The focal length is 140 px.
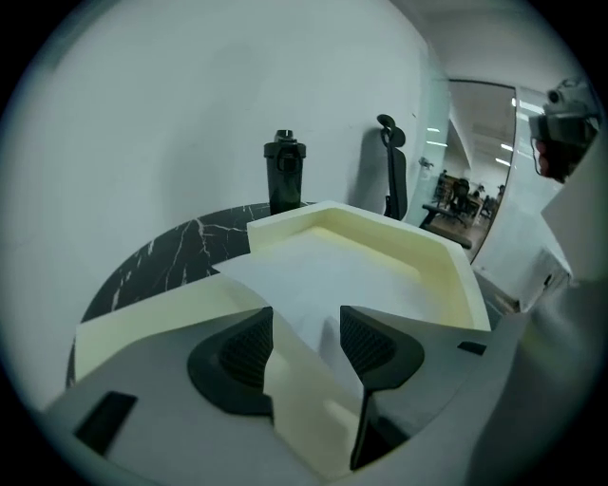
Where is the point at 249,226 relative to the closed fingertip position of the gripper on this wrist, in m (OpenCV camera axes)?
(-0.098, -0.078, 0.108)

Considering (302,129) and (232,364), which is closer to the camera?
(232,364)

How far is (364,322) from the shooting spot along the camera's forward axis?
0.069 meters

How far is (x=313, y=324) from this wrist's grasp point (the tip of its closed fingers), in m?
0.050

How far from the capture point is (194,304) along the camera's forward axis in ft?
0.502

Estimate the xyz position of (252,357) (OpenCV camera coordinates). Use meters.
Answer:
(-0.031, 0.067, 0.067)

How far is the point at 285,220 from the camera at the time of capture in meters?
0.251

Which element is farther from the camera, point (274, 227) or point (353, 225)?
point (353, 225)

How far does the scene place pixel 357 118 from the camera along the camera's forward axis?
25.78 inches

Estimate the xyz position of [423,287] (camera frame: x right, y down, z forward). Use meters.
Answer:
(0.193, 0.075, 0.192)

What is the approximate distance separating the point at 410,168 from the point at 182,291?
5.492 ft

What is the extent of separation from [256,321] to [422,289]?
24.4cm

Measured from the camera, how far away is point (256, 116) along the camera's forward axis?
1.498 ft

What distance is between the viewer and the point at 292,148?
23.5 cm

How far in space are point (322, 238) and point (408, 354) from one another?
270 millimetres

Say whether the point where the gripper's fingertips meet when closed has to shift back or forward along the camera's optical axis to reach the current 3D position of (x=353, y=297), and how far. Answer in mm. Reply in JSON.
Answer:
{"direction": "forward", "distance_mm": 69}

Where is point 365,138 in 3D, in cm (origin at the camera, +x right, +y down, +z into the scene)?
(36.9, -64.9, 74.3)

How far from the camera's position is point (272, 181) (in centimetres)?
28.3

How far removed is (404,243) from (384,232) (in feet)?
0.143

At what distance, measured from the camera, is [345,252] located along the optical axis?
0.879 ft

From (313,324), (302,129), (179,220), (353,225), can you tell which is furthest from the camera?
(302,129)

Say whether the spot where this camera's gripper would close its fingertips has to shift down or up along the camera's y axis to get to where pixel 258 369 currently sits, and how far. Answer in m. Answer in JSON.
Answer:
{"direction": "down", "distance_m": 0.028}

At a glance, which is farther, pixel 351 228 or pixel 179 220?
pixel 179 220

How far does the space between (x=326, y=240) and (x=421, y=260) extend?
0.192m

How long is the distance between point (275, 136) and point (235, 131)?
0.357m

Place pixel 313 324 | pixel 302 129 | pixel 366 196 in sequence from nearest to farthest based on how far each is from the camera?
pixel 313 324, pixel 302 129, pixel 366 196

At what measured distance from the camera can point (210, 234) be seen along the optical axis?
1.025 ft
